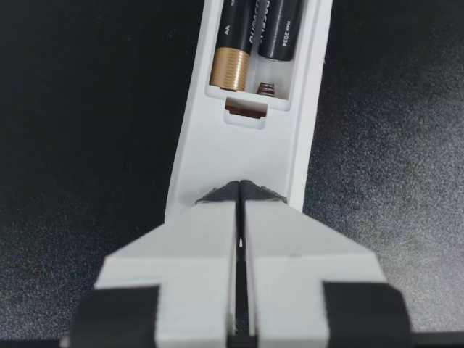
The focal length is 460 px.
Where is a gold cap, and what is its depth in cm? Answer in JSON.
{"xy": [230, 64], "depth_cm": 17.4}
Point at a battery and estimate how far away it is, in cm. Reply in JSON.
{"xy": [283, 14], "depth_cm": 17.4}
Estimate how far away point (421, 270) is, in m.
0.195
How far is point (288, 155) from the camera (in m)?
0.170
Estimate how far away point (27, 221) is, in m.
0.185
